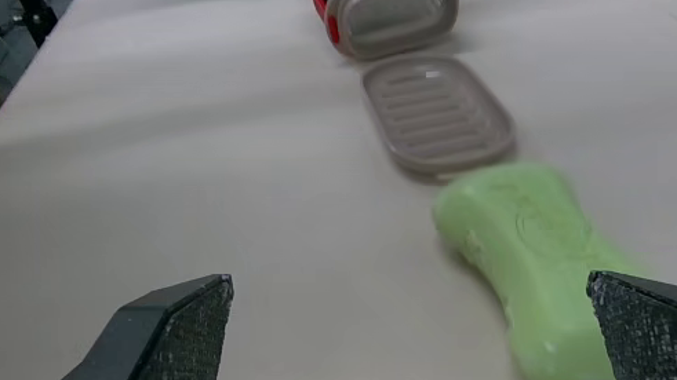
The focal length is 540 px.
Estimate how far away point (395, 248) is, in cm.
18.8
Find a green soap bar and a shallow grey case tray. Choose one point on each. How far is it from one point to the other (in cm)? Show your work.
Green soap bar: pixel (514, 218), depth ≈ 16.8 cm
Shallow grey case tray: pixel (440, 121), depth ≈ 24.0 cm
Gap in the image plane ≈ 4.9 cm
Depth gap = 24.0 − 16.8 = 7.2 cm
Straight-line distance = √(gap in the image plane² + depth gap²) = √(4.9² + 7.2²) = 8.7 cm
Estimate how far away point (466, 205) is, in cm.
17.7
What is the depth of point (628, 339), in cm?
8.9
